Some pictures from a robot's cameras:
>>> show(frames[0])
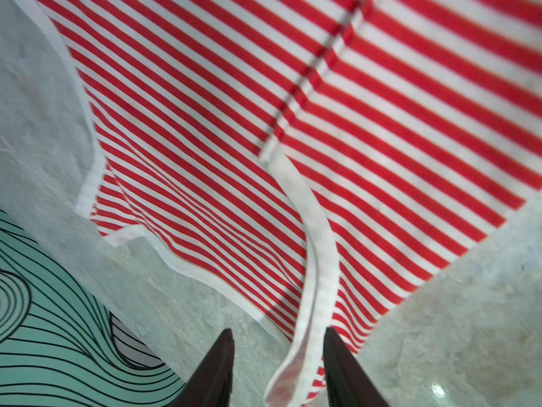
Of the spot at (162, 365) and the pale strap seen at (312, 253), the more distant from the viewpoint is the spot at (162, 365).
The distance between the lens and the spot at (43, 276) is 13.8 inches.
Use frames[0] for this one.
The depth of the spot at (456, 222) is 4.4 inches.
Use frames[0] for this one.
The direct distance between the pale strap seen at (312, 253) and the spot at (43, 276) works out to 16.7 inches.
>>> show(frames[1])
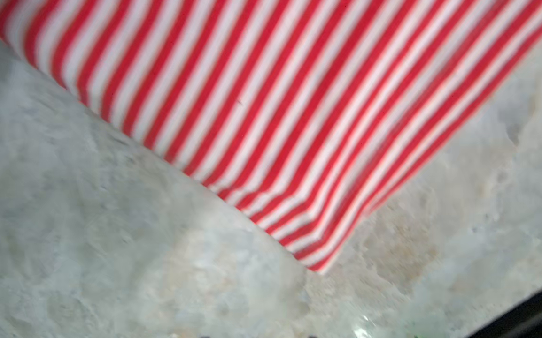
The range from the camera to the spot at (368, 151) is 5.5 inches.
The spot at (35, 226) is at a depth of 6.0 inches.
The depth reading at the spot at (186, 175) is 5.7 inches.
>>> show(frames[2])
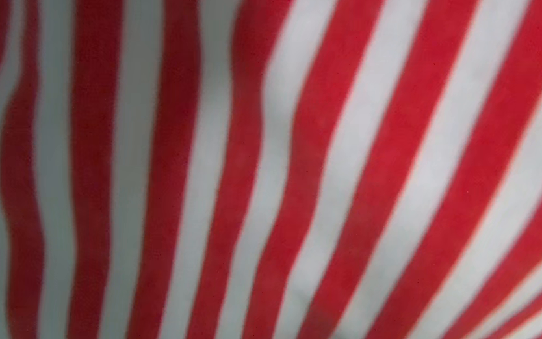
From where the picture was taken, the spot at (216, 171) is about 3.3 inches away.
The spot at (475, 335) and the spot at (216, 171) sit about 2.3 inches from each other.
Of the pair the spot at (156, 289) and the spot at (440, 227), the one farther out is the spot at (156, 289).
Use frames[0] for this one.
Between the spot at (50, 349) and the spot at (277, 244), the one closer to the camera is the spot at (277, 244).
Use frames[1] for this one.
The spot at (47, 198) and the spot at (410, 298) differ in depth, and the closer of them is the spot at (47, 198).
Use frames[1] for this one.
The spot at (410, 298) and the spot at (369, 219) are 2.4 inches apart.
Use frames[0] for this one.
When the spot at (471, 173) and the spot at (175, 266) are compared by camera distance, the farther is the spot at (175, 266).
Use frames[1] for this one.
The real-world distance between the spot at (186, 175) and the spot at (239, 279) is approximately 2.5 inches.
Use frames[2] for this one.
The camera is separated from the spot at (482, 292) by 3.0 inches.
